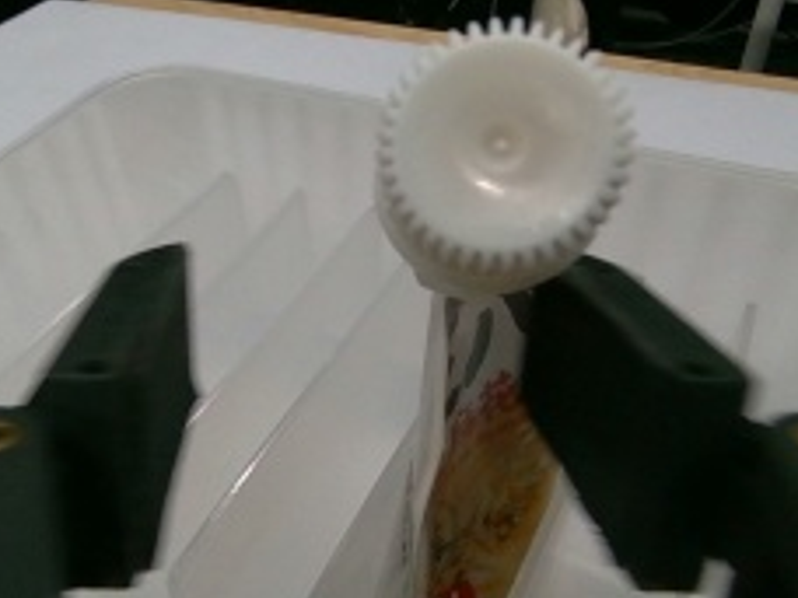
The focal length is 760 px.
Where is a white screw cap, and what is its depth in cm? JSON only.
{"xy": [509, 134], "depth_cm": 9.7}
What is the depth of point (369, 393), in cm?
20.6
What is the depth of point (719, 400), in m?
0.070
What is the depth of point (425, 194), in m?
0.093
